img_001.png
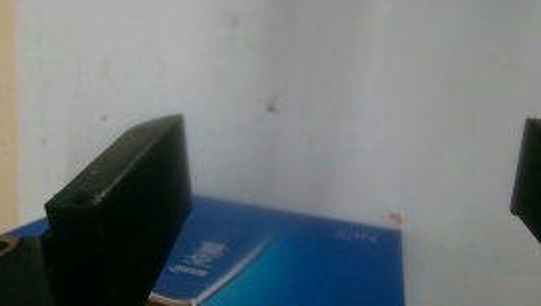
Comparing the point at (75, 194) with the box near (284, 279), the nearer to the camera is the point at (75, 194).
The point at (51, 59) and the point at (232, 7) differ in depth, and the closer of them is the point at (232, 7).
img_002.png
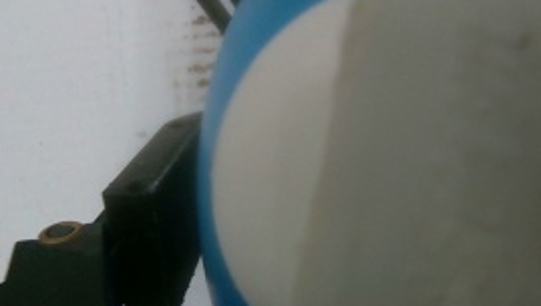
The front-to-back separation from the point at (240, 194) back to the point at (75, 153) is 26.7 cm.
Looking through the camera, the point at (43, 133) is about 34.4 cm away.
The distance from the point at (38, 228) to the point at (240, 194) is 32.9 cm.
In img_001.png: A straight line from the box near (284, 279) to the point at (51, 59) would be 29.8 cm long.
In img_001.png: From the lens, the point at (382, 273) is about 27.7 cm away.
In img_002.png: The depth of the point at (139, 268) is 7.9 cm.
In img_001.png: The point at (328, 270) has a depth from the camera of 27.6 cm.
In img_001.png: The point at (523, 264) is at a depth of 33.3 cm.
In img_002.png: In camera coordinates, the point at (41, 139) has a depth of 34.5 cm.
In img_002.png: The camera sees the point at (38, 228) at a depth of 35.2 cm.
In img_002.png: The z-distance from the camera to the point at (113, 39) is 32.9 cm.
